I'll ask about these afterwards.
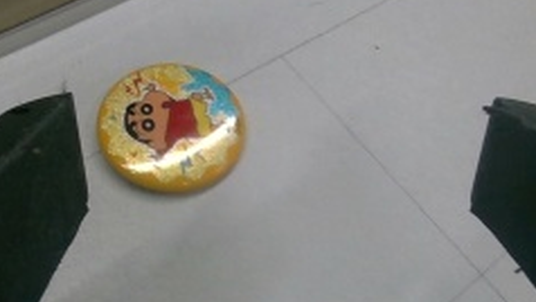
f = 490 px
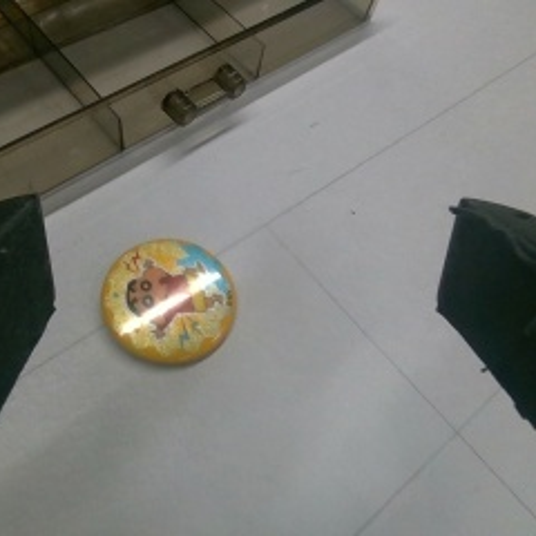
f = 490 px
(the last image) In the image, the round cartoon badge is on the left.
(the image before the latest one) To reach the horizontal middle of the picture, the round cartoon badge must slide right.
